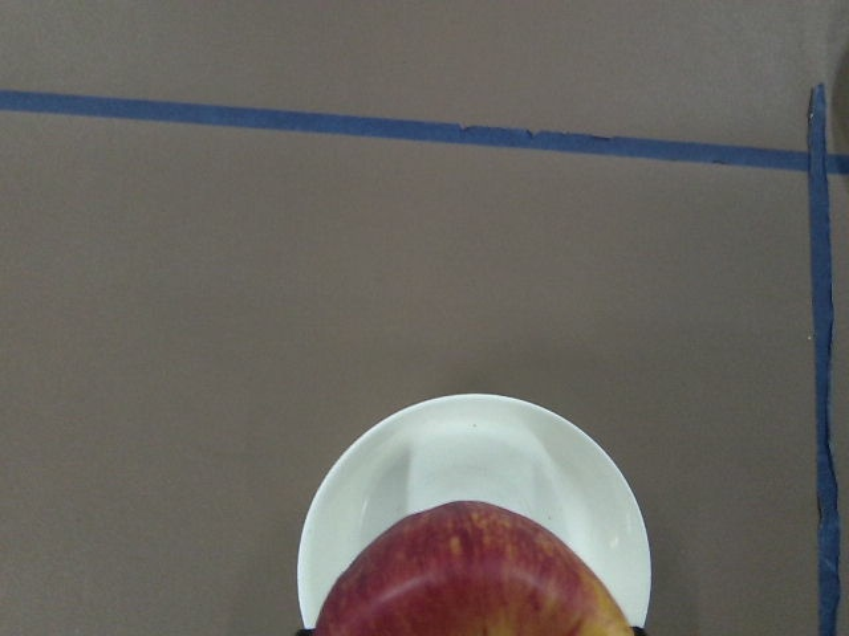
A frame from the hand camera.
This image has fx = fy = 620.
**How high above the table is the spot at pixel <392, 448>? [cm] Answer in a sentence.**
Its height is 2.1cm.

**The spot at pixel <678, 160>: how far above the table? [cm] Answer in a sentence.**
Its height is 0.0cm.

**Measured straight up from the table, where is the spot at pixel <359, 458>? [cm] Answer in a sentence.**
Its height is 2.8cm.

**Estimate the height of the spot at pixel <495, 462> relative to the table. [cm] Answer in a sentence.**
It's 1.6cm up.

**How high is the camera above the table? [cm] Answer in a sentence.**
It's 27.1cm up.

